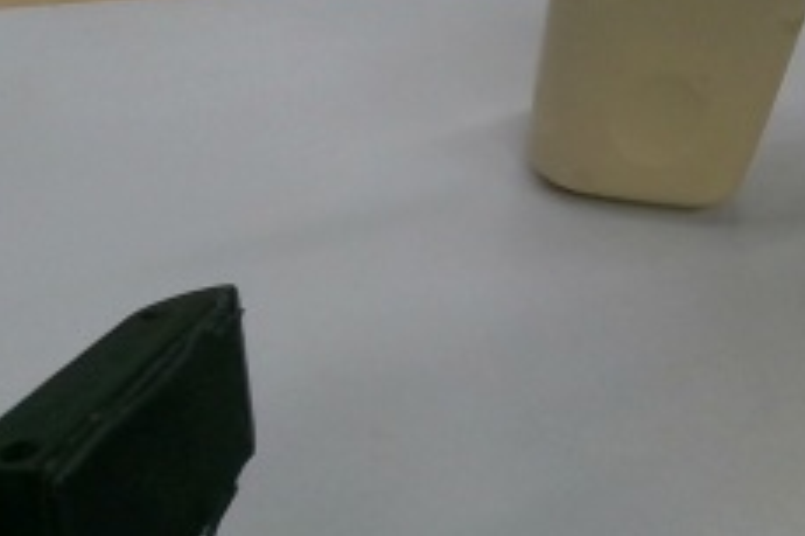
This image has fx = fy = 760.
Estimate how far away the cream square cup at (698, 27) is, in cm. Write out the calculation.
True span ≈ 8.1 cm
Endpoints: (548, 6), (797, 41)
Apparent span = √((797 − 548)² + (41 − 6)²) = 251 px
Depth = focal length × true span / apparent span = 760 × 8.1 / 251 = 24.5 cm
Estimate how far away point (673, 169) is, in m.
0.273
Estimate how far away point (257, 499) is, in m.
0.185
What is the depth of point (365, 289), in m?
0.243
